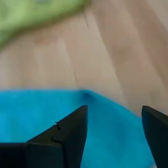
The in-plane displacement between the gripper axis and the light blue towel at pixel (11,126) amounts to 4 in left and 2 in down.
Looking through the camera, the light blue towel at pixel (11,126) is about 6 in away.
